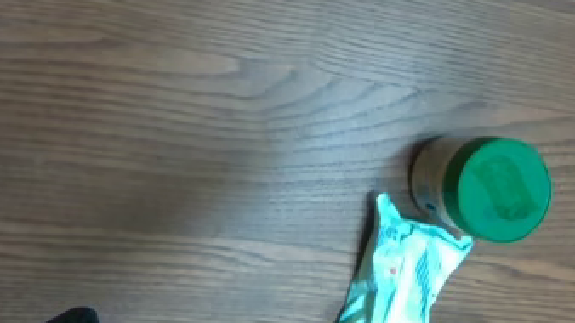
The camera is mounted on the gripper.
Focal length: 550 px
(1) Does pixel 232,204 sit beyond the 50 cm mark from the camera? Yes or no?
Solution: no
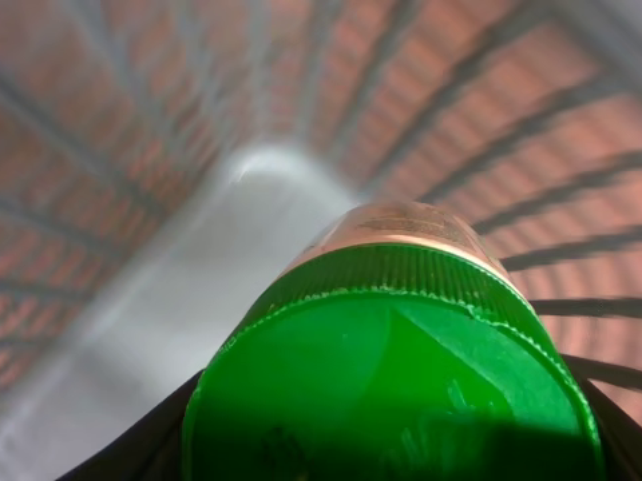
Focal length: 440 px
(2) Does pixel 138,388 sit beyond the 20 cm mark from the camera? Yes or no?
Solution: yes
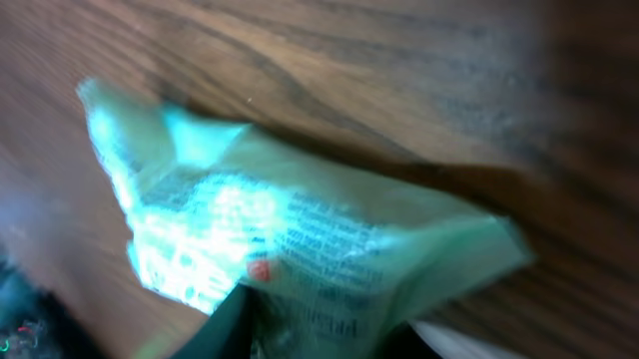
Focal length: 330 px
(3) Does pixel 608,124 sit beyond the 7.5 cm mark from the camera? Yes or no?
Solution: no
